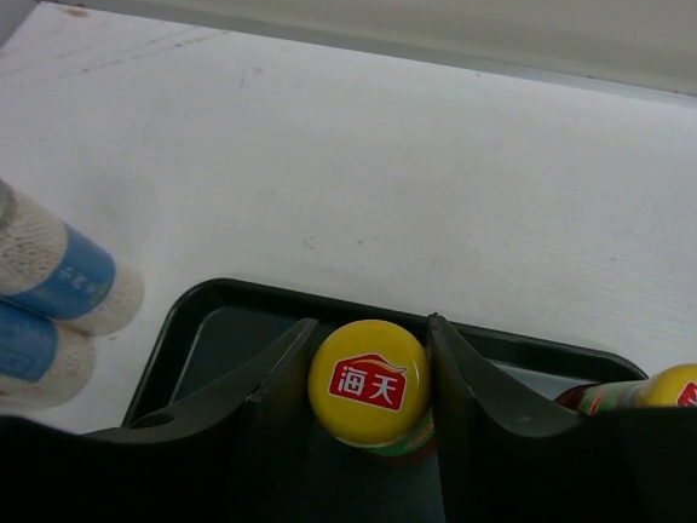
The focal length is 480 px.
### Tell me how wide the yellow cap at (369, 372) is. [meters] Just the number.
0.031

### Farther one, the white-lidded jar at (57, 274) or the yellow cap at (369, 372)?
white-lidded jar

